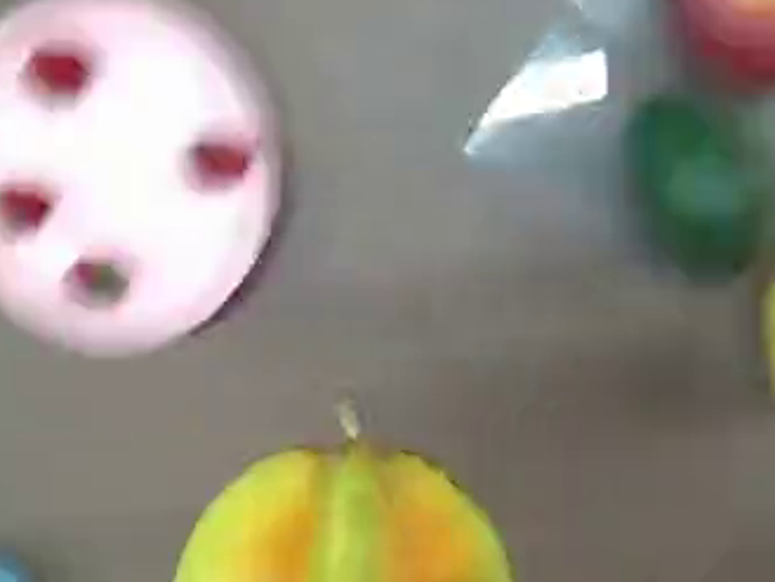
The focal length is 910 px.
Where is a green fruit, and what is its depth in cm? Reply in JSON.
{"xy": [700, 184], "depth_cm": 43.5}
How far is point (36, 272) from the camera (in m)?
0.56
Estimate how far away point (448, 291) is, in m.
0.55
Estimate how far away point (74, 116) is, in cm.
52.9
